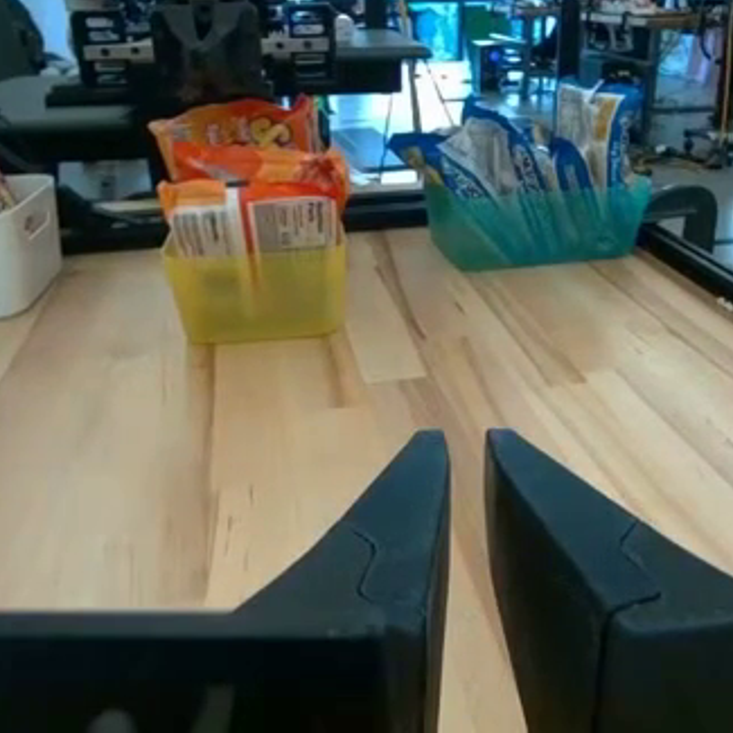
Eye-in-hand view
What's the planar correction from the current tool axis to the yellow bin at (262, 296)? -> 10.7 centimetres left and 9.7 centimetres down
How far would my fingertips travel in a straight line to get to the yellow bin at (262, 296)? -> 40.5 centimetres
